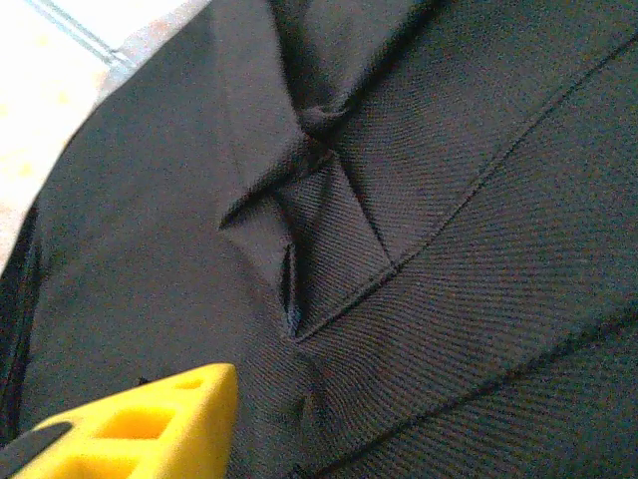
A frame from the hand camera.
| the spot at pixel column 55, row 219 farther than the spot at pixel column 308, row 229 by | 3.9 inches |
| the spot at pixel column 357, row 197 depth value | 5.4 inches |
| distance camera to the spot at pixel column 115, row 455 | 2.3 inches |
